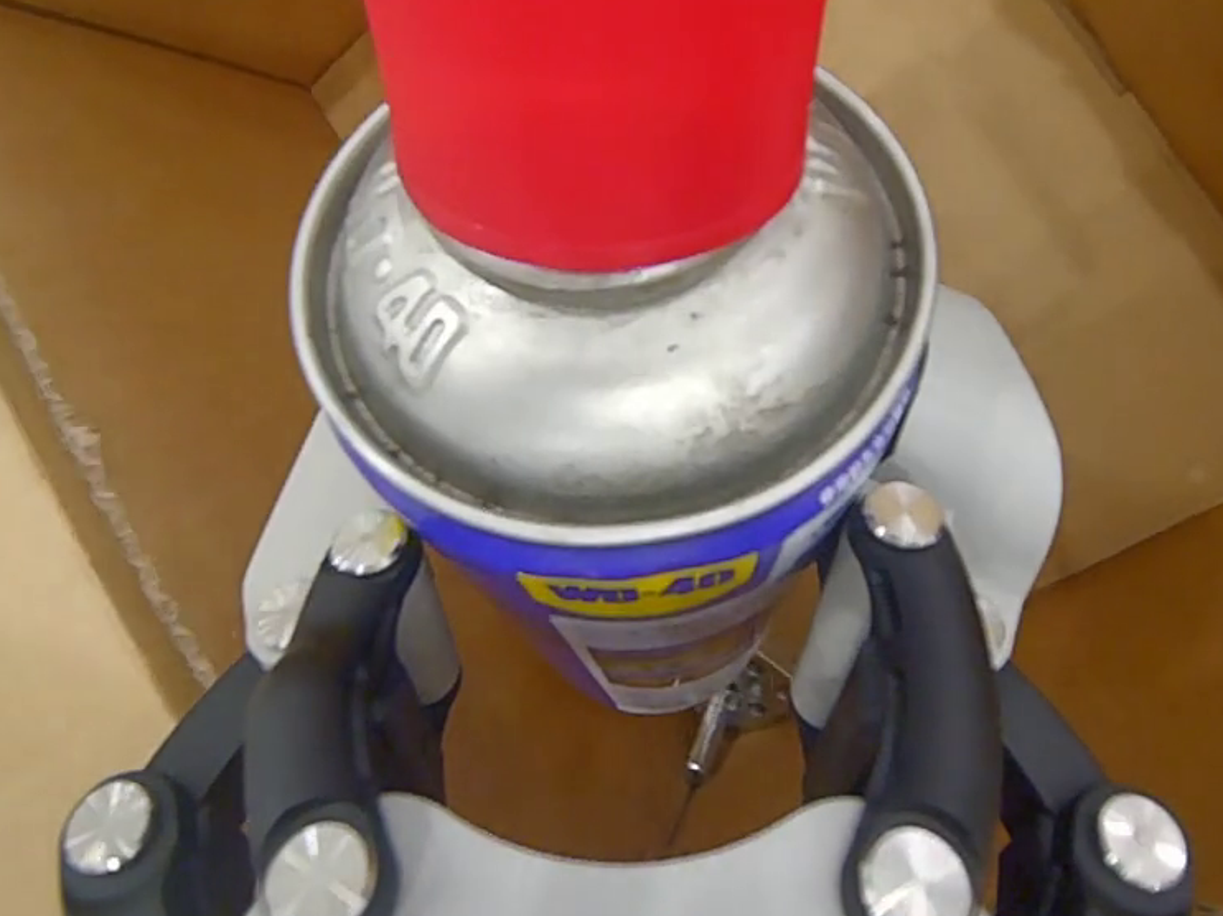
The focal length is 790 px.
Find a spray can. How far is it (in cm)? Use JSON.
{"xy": [618, 274], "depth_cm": 6.1}
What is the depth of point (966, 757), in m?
0.064
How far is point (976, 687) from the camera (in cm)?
6.9
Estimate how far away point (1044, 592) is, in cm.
23.6
